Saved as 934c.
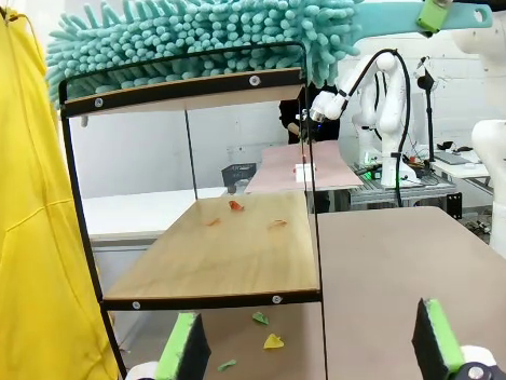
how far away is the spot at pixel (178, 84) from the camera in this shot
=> Approximately 29.0 cm.
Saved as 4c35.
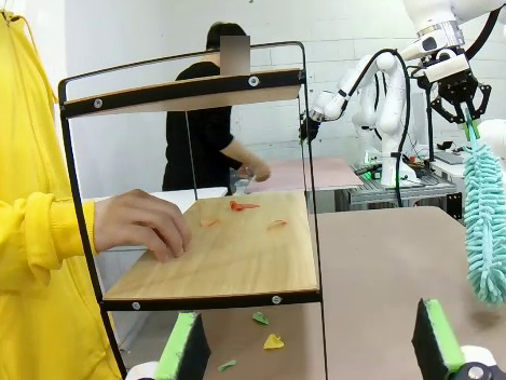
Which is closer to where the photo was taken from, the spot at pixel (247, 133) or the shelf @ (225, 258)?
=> The shelf @ (225, 258).
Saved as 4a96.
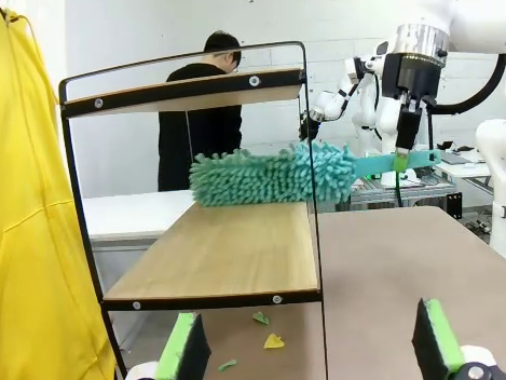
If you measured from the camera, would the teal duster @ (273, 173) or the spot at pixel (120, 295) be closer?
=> The spot at pixel (120, 295).
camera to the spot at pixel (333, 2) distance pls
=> Approximately 333.8 cm.
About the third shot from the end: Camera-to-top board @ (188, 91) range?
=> Approximately 29.2 cm.
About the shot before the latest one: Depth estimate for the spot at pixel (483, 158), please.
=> Approximately 55.1 cm.
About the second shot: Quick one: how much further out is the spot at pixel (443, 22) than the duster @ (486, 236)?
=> Approximately 12.5 cm.
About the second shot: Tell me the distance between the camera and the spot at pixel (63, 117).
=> Approximately 30.5 cm.
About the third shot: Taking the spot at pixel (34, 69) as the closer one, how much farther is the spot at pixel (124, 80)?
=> Approximately 195.8 cm.
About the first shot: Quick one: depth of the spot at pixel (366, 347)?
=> Approximately 46.0 cm.
